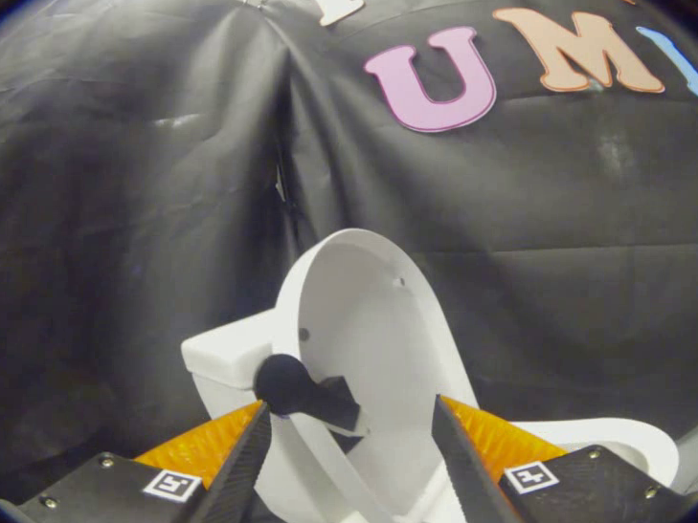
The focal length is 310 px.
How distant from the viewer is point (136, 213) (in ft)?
1.628

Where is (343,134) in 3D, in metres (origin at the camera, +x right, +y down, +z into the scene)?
(-0.016, -0.405, 0.803)

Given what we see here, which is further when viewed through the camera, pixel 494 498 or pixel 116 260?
pixel 116 260

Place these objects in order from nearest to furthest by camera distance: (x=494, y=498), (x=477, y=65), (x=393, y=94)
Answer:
(x=494, y=498), (x=477, y=65), (x=393, y=94)

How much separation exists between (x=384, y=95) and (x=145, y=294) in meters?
0.799

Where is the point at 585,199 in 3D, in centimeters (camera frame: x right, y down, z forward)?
(48.3, -16.0, 50.1)

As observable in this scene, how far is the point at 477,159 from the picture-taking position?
64.0 centimetres

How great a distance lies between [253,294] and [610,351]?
779 millimetres

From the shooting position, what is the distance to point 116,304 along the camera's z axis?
44.5cm

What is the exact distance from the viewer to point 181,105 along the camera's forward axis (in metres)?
0.582

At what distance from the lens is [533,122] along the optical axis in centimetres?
54.4

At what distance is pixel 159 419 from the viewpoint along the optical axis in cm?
43.4

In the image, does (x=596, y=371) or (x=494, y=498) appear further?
(x=596, y=371)

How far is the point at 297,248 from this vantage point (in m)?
0.731

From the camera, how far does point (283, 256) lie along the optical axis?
27.86 inches

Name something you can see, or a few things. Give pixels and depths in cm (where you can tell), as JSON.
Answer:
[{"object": "small white toilet", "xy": [592, 434], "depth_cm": 30.4}, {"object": "white tank", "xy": [218, 356]}]

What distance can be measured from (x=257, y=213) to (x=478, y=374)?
0.679 metres

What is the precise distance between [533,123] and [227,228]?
70.6 cm
